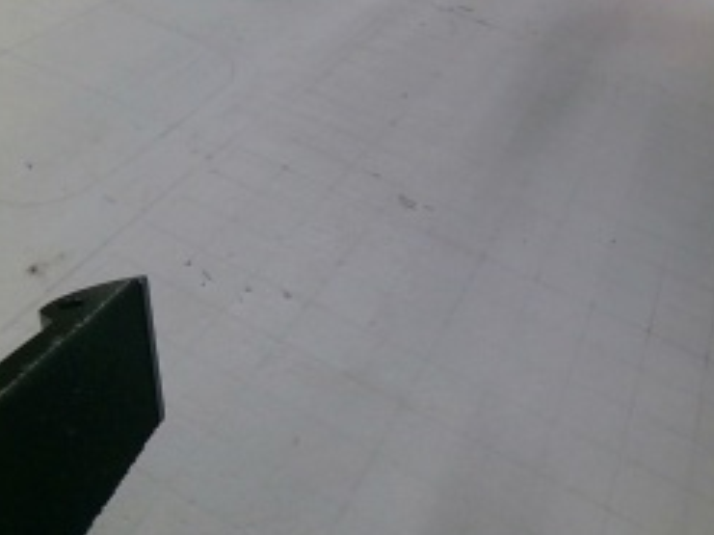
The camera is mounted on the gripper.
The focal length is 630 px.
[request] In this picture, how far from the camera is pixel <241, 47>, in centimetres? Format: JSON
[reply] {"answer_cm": 34.6}
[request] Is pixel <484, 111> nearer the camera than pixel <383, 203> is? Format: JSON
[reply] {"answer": false}
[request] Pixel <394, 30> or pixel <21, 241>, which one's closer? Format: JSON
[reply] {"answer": "pixel <21, 241>"}
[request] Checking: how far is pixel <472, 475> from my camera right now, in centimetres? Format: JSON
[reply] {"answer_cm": 19.2}
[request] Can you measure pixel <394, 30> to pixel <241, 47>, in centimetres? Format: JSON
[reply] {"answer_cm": 9.5}
